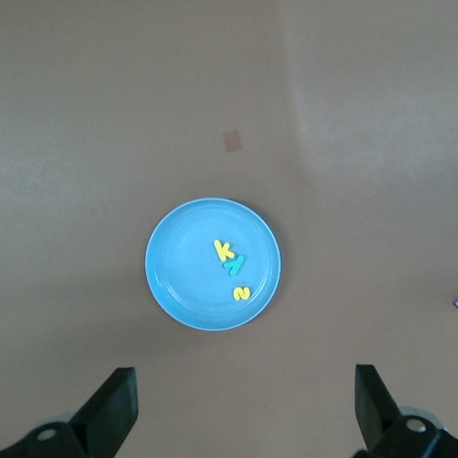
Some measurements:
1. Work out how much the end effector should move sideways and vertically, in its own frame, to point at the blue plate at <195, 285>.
Left: 106 millimetres, then down: 53 millimetres.
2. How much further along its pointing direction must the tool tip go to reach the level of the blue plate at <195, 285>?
~397 millimetres.
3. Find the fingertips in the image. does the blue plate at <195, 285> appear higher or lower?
Higher.
